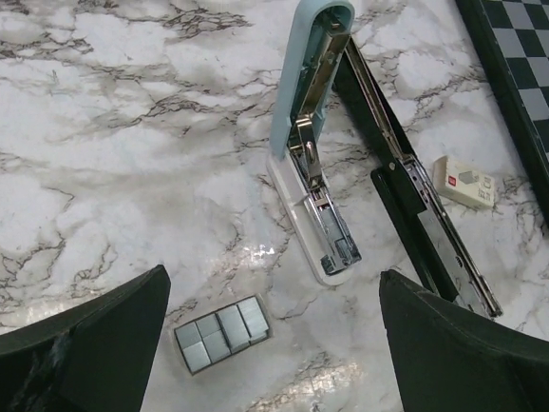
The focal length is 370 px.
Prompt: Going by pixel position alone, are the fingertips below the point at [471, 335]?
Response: no

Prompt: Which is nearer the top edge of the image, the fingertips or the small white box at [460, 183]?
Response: the small white box at [460, 183]

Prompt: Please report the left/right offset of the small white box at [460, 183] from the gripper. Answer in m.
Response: right 0.153 m

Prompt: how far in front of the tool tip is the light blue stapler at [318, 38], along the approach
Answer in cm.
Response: 11.3 cm

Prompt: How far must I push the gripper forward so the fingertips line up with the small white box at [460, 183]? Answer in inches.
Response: 6.0 in

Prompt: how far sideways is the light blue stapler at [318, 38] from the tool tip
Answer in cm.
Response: right 2.2 cm

